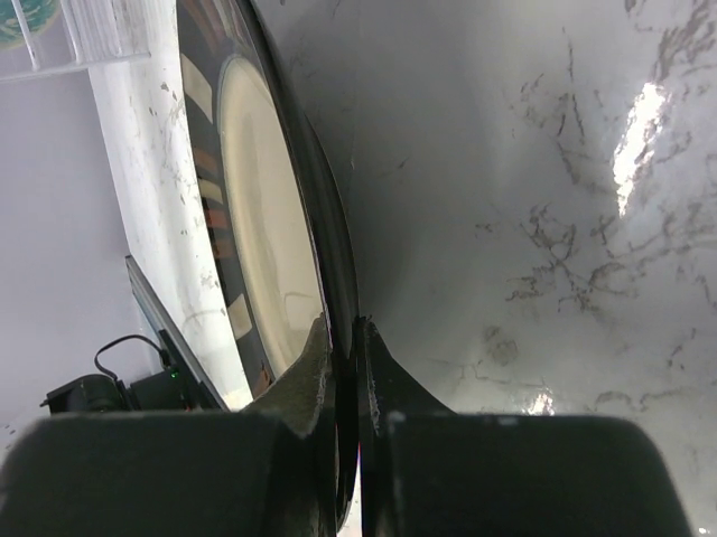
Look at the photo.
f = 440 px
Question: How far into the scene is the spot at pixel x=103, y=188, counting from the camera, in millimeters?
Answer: Approximately 707 mm.

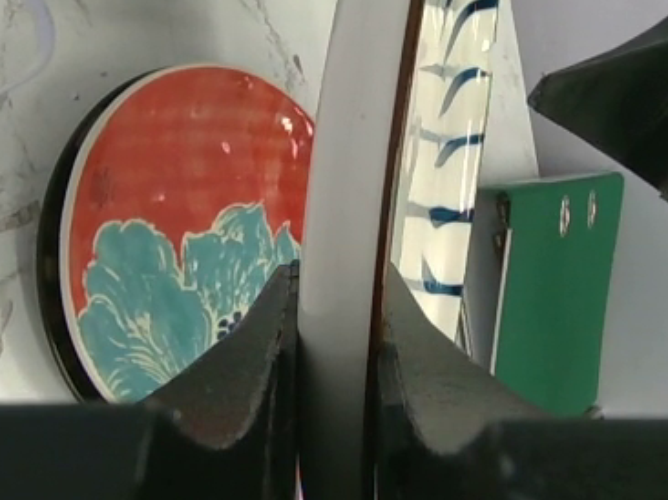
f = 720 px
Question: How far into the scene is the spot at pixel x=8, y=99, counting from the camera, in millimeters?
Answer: Approximately 342 mm.

